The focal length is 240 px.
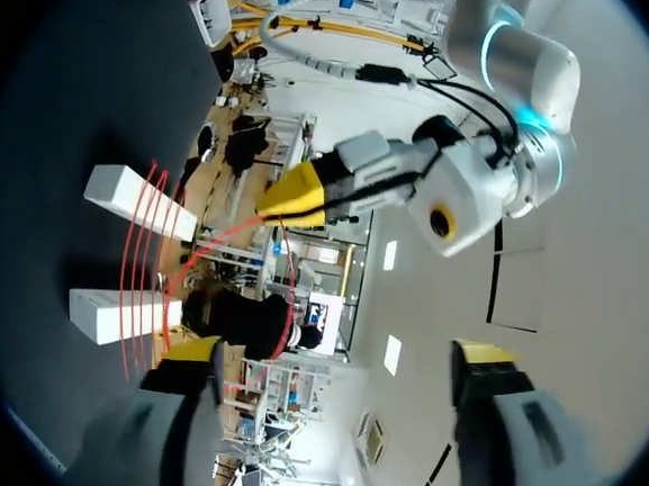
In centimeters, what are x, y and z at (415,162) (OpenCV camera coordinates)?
(6.5, -5.8, 15.4)

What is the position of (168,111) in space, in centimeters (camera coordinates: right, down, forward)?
(-38.0, -30.9, 41.1)

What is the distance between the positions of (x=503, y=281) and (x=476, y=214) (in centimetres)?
191.8

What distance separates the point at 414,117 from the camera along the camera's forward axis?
2652 millimetres

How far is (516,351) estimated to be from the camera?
112.3 centimetres

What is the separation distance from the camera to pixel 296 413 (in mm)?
3967

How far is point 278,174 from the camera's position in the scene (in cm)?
432.6

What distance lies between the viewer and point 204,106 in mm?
546

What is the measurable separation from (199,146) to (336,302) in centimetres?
196.5

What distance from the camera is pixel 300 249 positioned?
5.962 meters

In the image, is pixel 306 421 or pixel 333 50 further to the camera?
pixel 306 421

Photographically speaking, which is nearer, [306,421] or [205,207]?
[205,207]

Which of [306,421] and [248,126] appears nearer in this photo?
[248,126]

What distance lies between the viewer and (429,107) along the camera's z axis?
237.1cm

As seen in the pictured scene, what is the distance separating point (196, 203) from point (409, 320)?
10.265ft

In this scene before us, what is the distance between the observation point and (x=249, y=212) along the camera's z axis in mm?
3451

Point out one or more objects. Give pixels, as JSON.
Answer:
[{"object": "blocks", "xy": [131, 195]}]

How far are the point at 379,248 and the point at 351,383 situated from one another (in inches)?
131.24
